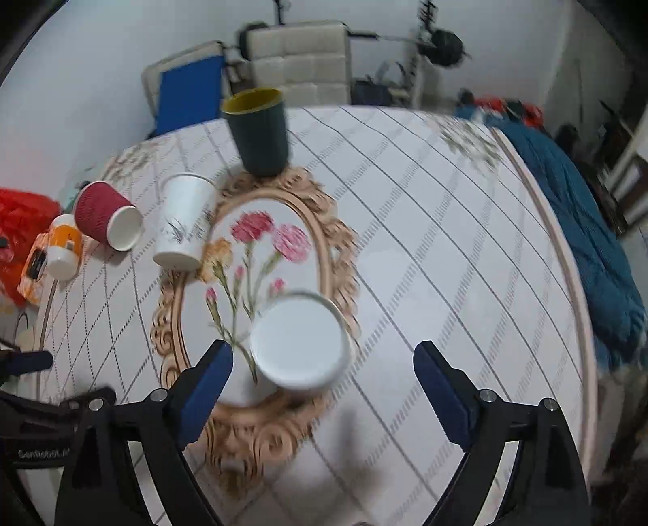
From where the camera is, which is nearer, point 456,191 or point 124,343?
point 124,343

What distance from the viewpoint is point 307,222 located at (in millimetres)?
211

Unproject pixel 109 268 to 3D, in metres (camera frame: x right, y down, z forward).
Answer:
(-0.237, -0.005, 0.201)

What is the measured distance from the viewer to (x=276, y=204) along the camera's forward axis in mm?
222

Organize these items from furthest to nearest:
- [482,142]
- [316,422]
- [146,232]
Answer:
[482,142], [146,232], [316,422]

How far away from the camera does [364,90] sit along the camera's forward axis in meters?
1.38

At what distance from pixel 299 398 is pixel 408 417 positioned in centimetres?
7.4

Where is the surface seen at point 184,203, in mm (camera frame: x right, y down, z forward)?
(-117, -59, 182)

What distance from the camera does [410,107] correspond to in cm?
153.8

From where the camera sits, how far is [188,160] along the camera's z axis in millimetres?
270

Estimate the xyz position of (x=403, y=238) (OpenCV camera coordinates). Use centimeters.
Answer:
(6.8, -2.9, 20.0)

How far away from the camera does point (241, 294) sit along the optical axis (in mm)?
183

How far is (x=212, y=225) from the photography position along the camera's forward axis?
216 millimetres

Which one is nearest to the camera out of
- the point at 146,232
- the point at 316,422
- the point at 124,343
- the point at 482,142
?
the point at 316,422

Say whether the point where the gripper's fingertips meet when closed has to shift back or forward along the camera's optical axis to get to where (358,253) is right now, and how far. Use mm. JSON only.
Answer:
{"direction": "forward", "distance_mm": 67}

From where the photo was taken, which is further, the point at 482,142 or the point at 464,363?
the point at 482,142

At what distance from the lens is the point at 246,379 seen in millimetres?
154

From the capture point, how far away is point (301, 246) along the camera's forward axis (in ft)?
0.66

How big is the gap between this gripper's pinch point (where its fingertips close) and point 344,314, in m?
0.05

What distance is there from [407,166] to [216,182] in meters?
0.21

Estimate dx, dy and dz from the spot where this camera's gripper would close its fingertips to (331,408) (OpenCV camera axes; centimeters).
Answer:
(0.5, 5.1, 1.5)

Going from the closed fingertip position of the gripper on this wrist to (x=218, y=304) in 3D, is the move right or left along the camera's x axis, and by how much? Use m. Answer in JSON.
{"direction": "left", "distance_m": 0.082}

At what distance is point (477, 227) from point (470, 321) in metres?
0.10

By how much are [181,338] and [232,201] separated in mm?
138

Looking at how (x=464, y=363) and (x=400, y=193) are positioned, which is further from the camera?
(x=400, y=193)

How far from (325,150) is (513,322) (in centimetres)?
25.8

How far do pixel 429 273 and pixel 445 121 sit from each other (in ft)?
0.92
